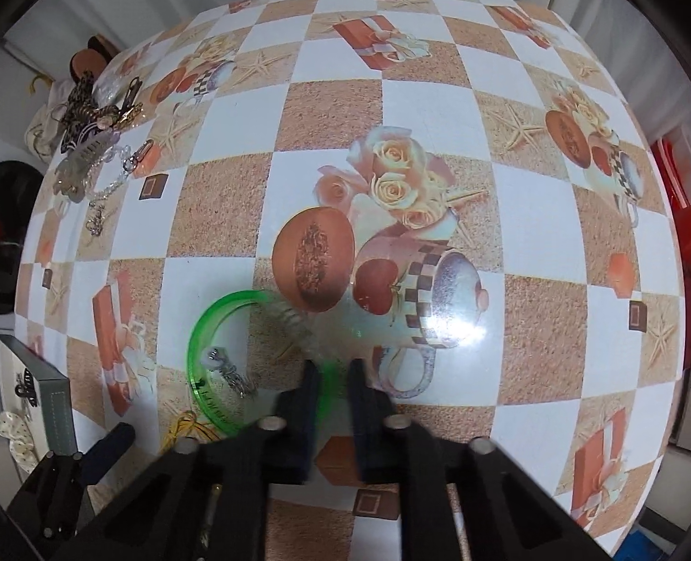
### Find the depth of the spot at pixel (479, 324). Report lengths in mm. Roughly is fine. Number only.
124

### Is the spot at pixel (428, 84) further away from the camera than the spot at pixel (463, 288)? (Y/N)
Y

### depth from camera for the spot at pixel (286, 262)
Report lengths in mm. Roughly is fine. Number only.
139

